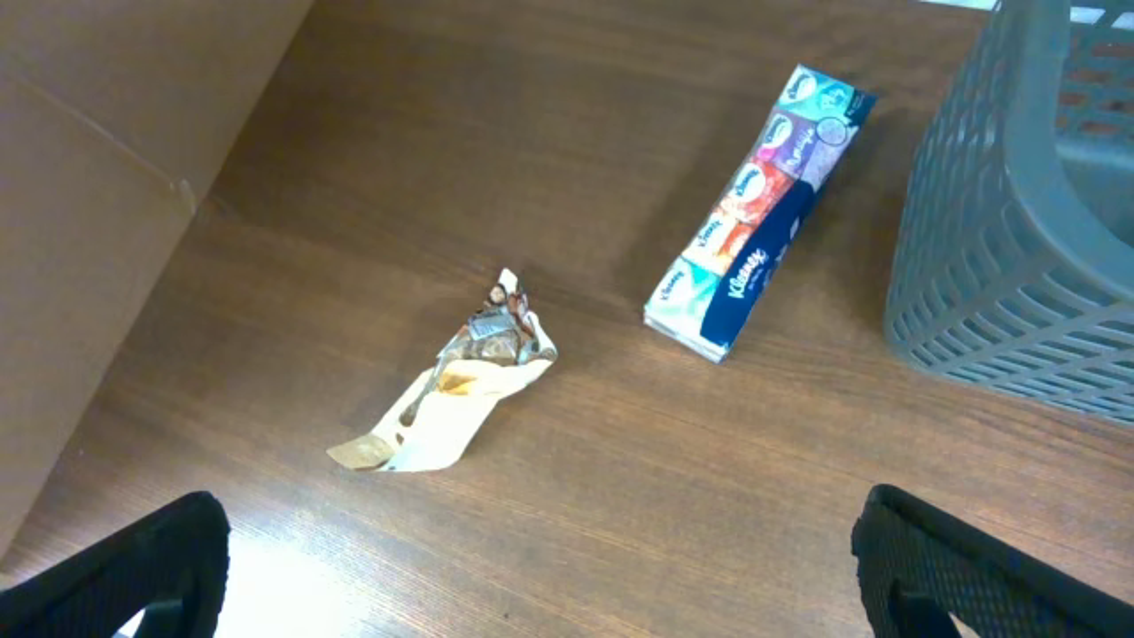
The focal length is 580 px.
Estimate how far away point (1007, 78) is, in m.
0.244
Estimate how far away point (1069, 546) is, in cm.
41.8
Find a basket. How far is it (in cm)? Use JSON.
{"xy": [1010, 300], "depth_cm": 27.6}
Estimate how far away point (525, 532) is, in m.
0.471
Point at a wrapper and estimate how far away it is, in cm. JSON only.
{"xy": [498, 355], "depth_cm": 45.0}
